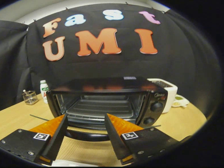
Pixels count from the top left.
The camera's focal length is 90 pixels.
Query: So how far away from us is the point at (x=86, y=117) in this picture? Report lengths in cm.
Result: It's about 28.2 centimeters away.
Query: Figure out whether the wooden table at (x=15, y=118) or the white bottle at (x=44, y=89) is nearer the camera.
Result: The wooden table is nearer the lens.
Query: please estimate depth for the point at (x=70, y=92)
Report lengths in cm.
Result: About 23.4 centimeters from the camera.
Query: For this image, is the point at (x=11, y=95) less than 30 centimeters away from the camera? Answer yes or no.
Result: no
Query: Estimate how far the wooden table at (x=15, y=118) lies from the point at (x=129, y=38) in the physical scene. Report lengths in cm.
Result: My estimate is 99.6 centimeters.
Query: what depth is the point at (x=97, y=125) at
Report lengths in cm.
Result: It's about 27.7 centimeters away.
